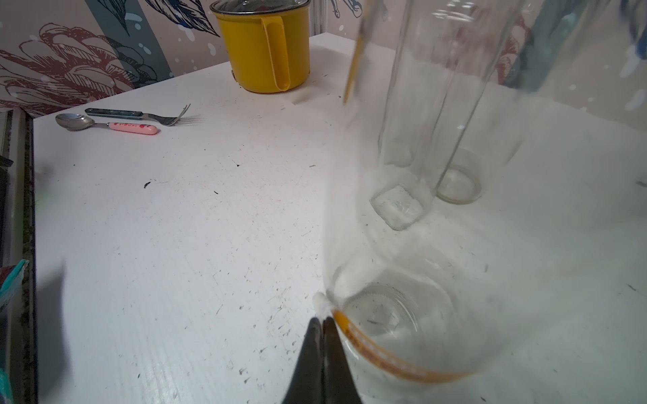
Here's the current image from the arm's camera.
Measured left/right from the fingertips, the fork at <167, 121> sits 26 centimeters to the left.
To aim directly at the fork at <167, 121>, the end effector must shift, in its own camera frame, up.
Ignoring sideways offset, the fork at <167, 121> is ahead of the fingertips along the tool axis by 33 centimeters.
